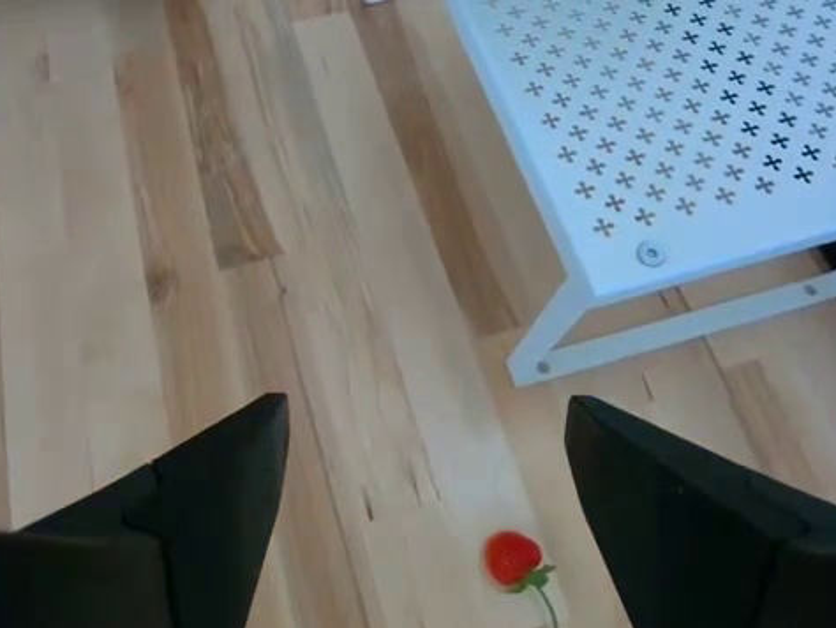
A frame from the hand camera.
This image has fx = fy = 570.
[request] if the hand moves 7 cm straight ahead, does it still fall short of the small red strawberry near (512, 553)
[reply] Yes
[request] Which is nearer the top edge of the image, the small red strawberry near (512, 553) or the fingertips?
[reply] The fingertips
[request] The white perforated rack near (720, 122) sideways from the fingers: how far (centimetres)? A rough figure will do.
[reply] 12 cm right
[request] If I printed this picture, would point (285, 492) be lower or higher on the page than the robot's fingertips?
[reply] Lower
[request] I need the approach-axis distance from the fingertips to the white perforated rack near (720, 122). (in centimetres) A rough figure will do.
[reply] About 13 cm
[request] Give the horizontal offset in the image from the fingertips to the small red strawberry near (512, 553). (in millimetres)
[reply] 58 mm right
